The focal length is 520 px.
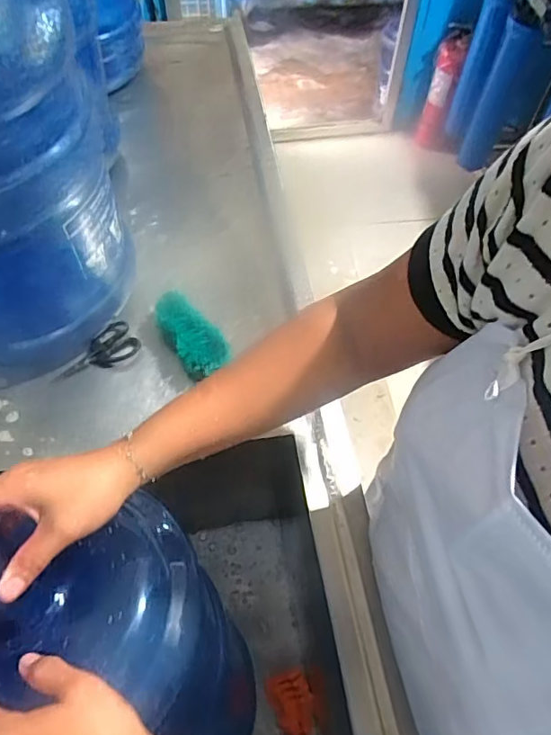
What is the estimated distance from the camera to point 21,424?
0.571 m

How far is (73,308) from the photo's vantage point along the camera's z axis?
1.845 ft

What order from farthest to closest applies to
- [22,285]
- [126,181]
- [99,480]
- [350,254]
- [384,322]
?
[350,254] → [126,181] → [22,285] → [384,322] → [99,480]

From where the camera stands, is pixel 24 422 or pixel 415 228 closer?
pixel 24 422

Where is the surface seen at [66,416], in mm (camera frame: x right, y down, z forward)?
(-231, 55, 573)

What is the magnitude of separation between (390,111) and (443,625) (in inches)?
90.90

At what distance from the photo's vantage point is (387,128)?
2.238m

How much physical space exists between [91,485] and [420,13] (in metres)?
2.276

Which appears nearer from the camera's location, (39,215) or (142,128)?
(39,215)

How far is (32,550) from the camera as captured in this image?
1.122 ft

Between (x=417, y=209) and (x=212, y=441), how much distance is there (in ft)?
6.556

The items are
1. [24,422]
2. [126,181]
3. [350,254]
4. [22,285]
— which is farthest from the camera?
[350,254]

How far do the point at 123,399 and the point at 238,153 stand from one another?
47.4cm

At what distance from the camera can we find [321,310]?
43.9 centimetres

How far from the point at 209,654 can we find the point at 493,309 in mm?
559

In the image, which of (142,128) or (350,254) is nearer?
(142,128)

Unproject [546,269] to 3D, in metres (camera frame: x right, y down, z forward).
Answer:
(0.131, -0.047, 0.249)

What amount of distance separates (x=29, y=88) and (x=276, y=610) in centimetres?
74.0

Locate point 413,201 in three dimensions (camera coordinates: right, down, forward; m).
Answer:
(0.566, -0.680, 2.116)

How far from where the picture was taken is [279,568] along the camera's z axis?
83.5 cm

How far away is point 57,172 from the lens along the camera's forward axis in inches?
17.37

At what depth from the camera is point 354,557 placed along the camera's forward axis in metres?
0.513

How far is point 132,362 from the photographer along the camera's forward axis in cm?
62.0
